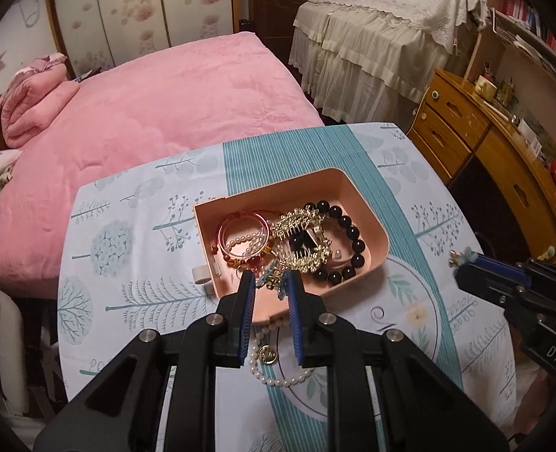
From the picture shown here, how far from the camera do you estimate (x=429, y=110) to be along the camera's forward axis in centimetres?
70.9

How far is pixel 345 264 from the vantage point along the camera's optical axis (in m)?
0.230

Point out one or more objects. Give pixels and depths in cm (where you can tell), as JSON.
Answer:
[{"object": "black bead bracelet", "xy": [350, 241]}, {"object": "table", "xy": [132, 241], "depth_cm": 25.0}, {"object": "pearl necklace", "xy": [274, 367]}, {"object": "gold comb", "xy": [307, 238], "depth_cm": 23.5}]

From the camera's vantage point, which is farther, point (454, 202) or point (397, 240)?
point (454, 202)

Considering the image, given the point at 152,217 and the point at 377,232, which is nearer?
the point at 377,232

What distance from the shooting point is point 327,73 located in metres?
1.205

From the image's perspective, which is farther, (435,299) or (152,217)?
(152,217)

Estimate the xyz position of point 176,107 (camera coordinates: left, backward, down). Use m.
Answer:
(0.350, -0.631, -0.407)

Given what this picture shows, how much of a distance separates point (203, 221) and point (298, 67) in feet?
7.220

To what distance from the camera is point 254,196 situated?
24.3 cm

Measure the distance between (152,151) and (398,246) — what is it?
0.609 m

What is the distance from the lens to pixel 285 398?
0.172 meters

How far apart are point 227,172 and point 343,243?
18.8cm

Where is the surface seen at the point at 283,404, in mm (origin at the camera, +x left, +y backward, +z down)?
(-7, -168, 177)

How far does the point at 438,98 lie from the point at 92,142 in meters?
1.367

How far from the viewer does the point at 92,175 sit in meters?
0.480

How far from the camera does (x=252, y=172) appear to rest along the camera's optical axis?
0.310 metres

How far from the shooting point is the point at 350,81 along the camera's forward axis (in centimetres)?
106.3
